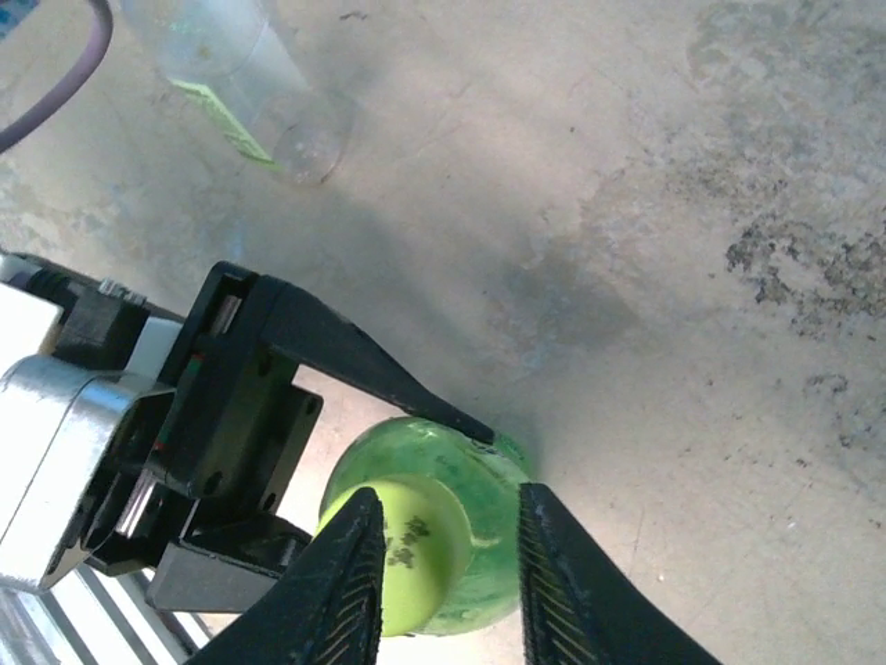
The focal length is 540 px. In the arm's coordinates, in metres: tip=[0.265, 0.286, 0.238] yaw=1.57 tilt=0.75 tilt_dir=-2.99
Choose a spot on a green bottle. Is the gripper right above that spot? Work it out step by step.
Green bottle: pixel (475, 504)
Going straight down, the gripper lands at: (465, 507)
Error right in the picture ≈ -0.001 m
Error up in the picture ≈ -0.001 m
Picture right, in the arm's axes = (cos(yaw), sin(yaw)) = (cos(1.57), sin(1.57)) = (0.001, 1.000)
Picture up, in the arm's axes = (-sin(yaw), cos(yaw)) = (-1.000, 0.001)
Move = error right × picture right + error up × picture up = -0.001 × (0.001, 1.000) + (-0.001) × (-1.000, 0.001) = (0.001, -0.001) m
New position = tip + move = (0.265, 0.286) + (0.001, -0.001) = (0.266, 0.285) m
Distance to move = √(0.001² + (-0.001)²) = 0.001 m
Lined up (within 0.02 m)? 0.001 < 0.02, so yes
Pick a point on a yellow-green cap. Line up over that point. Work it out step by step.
Yellow-green cap: pixel (425, 520)
Going straight down, the gripper lands at: (465, 507)
Error right in the picture ≈ -0.008 m
Error up in the picture ≈ -0.002 m
Picture right, in the arm's axes = (cos(yaw), sin(yaw)) = (cos(1.57), sin(1.57)) = (0.001, 1.000)
Picture up, in the arm's axes = (-sin(yaw), cos(yaw)) = (-1.000, 0.001)
Move = error right × picture right + error up × picture up = -0.008 × (0.001, 1.000) + (-0.002) × (-1.000, 0.001) = (0.002, -0.008) m
New position = tip + move = (0.265, 0.286) + (0.002, -0.008) = (0.267, 0.278) m
Distance to move = √(0.002² + (-0.008)²) = 0.008 m
Lined up before moving (within 0.02 m)? 0.008 < 0.02, so yes
